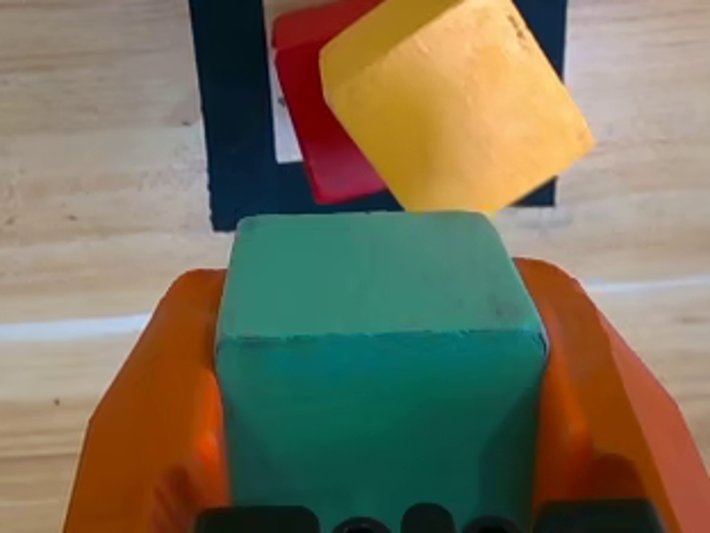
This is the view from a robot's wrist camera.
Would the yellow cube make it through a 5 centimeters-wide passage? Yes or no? Yes
